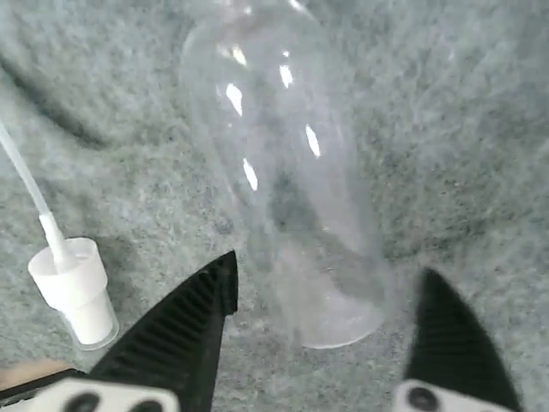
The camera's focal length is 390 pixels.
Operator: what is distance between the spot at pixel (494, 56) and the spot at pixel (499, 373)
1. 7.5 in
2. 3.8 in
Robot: 2
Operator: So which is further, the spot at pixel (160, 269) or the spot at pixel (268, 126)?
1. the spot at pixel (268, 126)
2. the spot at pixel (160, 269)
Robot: 2
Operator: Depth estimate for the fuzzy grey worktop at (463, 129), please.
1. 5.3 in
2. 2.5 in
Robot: 1
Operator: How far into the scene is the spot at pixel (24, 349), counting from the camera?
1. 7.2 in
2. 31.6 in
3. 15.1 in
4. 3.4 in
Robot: 1
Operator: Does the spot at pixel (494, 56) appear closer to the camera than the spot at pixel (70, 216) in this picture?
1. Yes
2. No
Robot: 1
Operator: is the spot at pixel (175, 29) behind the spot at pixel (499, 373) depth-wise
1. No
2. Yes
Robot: 2
